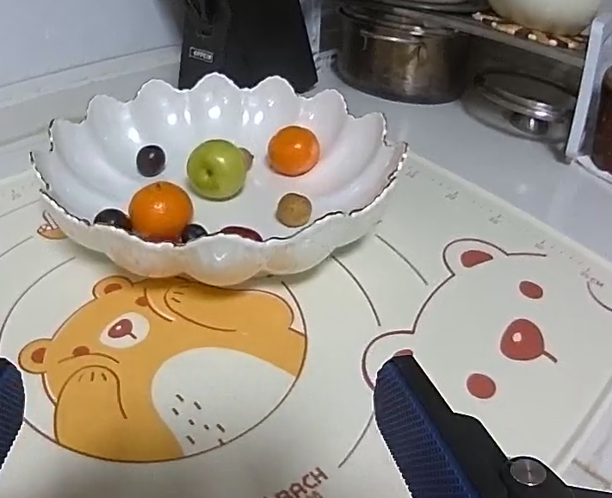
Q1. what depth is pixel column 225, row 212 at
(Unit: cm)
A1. Around 42.3 cm.

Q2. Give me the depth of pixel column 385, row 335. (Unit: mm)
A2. Around 336 mm.

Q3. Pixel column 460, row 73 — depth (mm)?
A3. Around 682 mm.

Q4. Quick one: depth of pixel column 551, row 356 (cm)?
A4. Around 32.8 cm.

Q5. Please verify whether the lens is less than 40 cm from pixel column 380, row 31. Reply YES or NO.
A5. NO.

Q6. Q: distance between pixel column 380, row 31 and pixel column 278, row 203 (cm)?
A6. Around 34.8 cm.

